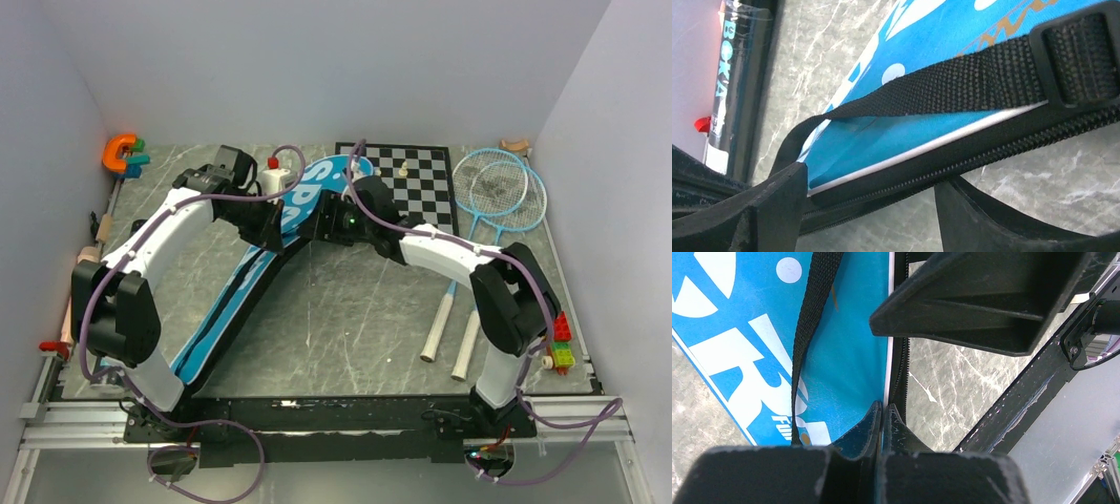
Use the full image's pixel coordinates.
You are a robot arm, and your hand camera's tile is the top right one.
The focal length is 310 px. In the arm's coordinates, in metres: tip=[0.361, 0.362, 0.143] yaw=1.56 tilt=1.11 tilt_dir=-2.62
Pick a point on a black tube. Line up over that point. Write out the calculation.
Black tube: at (740, 68)
Spot straight below the gripper: (869, 169)
Gap right in the picture: about -0.359 m
Gap up in the picture: about 0.113 m
Picture right, in the arm's axes = (cos(yaw), sin(yaw)) = (cos(1.56), sin(1.56)) = (0.011, 1.000)
Picture up, in the arm's axes = (-sin(yaw), cos(yaw)) = (-1.000, 0.011)
Move = gap right * picture right + gap up * picture up = -0.359 * (0.011, 1.000) + 0.113 * (-1.000, 0.011) = (-0.117, -0.358) m
Target = tip + move = (0.361, 0.362) + (-0.117, -0.358) = (0.244, 0.004) m
Distance to move = sqrt((-0.117)^2 + (-0.358)^2) = 0.377 m
Lined up before the move (within 0.02 m)? 0.377 >= 0.02, so no
